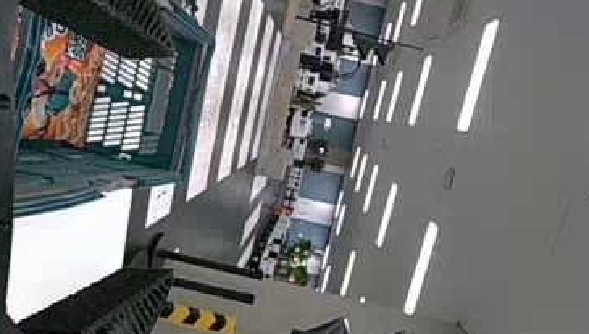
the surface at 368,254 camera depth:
7.4 m
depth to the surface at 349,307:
3.0 m
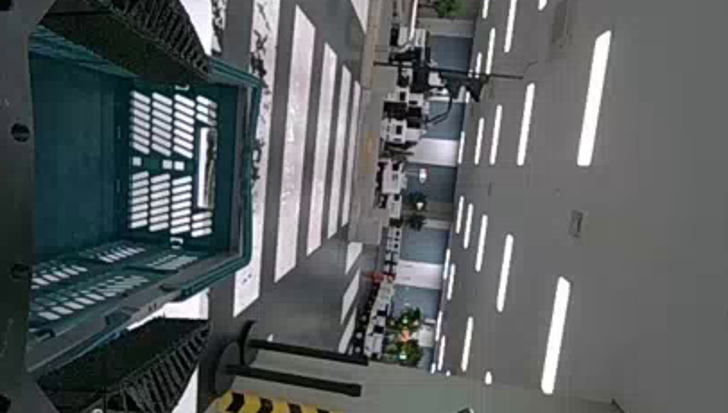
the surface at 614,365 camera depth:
2.9 m
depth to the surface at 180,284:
0.3 m
